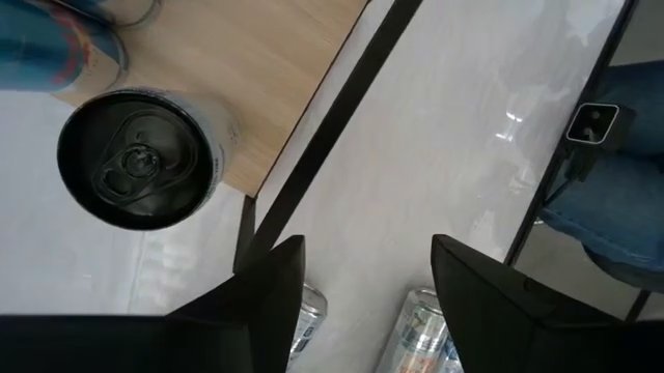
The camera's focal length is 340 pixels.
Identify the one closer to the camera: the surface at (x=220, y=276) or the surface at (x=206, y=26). It looks like the surface at (x=206, y=26) is nearer.
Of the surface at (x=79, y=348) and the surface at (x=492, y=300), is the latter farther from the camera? yes
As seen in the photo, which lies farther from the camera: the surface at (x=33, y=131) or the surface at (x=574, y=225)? It would be the surface at (x=574, y=225).
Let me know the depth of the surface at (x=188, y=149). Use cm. Depth: 13 cm.
